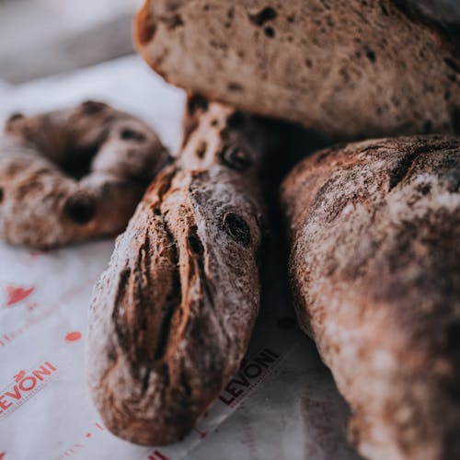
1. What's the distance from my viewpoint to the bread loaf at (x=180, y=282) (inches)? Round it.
It's roughly 13 in from the lens.
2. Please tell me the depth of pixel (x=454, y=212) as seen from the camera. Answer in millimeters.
It's roughly 309 mm from the lens.
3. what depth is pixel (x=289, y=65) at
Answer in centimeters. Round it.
The depth is 43 cm.
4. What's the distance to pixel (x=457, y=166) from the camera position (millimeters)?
About 330 mm.
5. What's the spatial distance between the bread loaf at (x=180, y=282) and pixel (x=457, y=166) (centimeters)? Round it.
13 cm
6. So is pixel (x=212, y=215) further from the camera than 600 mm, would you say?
No.
